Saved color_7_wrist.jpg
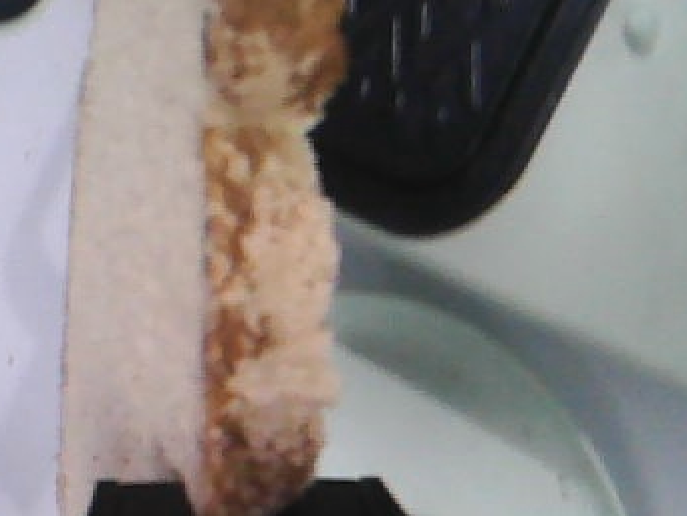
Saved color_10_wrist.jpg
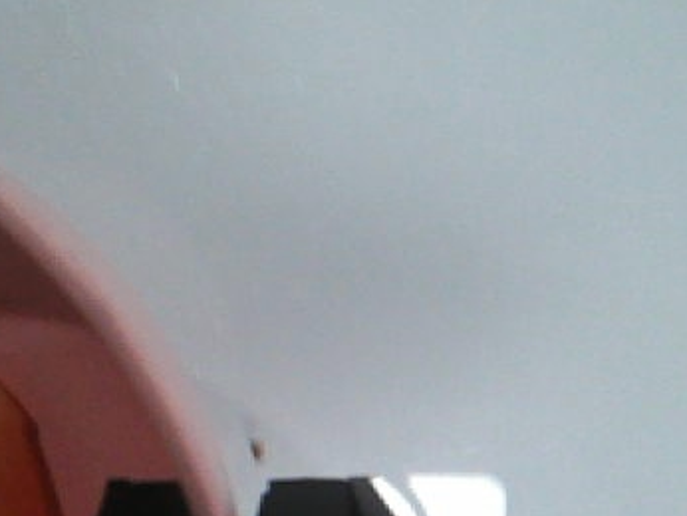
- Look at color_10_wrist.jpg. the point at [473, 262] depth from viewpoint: 20.1 cm
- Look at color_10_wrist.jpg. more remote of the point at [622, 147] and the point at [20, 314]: the point at [622, 147]
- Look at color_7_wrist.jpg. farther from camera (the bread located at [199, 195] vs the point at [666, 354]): the point at [666, 354]
